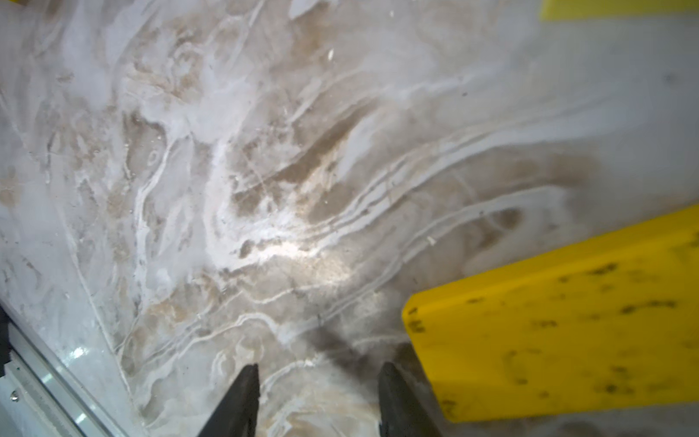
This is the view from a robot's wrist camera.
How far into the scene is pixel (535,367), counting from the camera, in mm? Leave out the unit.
71
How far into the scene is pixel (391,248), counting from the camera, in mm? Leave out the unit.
94
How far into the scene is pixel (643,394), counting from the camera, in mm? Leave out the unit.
66
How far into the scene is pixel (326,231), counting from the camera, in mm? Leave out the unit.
102
